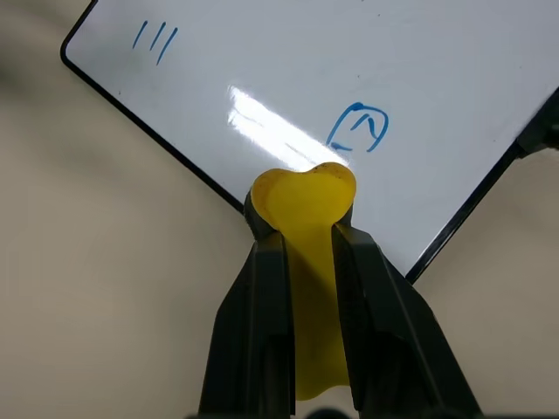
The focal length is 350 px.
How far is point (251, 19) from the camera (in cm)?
20.9
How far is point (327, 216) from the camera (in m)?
0.103
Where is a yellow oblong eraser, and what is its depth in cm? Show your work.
Position in the image: (305, 226)
Edge pixels: (301, 172), (331, 387)
Span in the image = √((331 - 301)² + (387 - 172)²) = 217 px
Physical span ≈ 6.1 cm
Depth = focal length · physical span / span in the image = 350 · 6.1 / 217 = 9.8 cm
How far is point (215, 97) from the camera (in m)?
0.210
